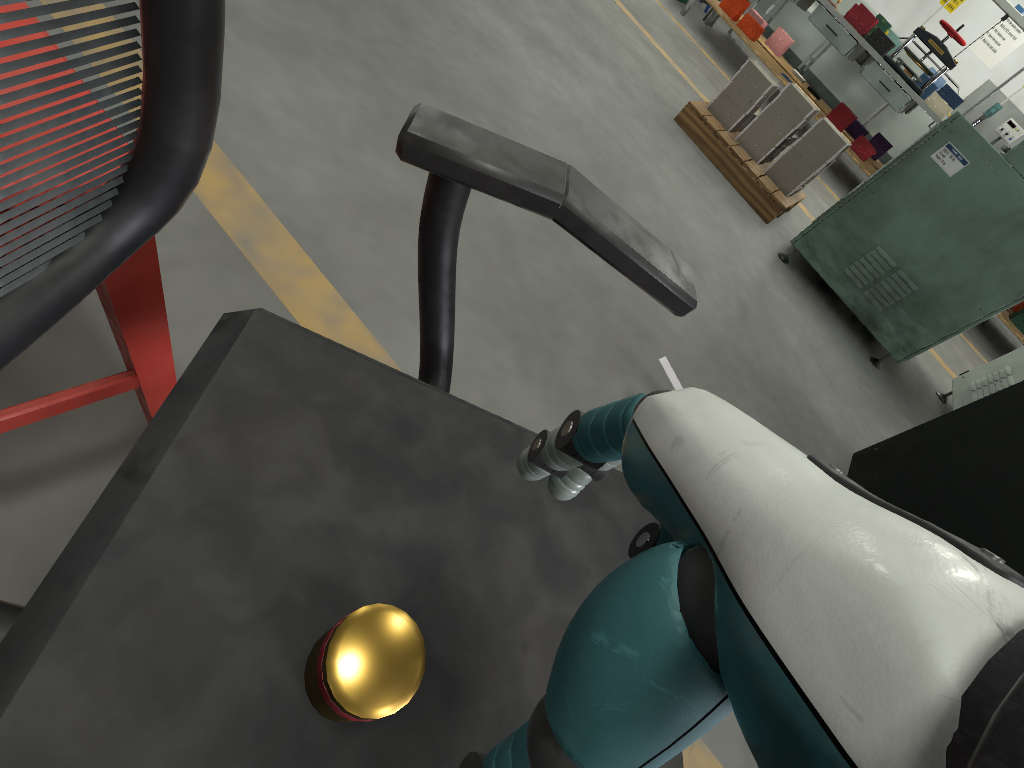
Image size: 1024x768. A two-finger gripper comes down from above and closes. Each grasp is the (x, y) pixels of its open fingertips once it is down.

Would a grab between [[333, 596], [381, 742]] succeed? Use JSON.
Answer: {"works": true}

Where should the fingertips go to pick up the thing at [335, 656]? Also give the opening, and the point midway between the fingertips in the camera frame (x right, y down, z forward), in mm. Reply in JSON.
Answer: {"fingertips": [[341, 596], [378, 740]], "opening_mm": 76, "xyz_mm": [-85, 156, 293]}

